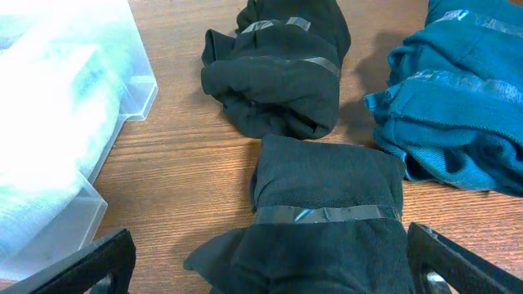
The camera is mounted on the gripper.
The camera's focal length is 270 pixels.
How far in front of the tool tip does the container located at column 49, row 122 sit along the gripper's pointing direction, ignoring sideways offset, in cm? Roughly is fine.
Approximately 11 cm.
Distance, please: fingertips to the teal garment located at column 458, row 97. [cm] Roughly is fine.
Around 18 cm, I'd say.
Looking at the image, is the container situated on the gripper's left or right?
The answer is left.
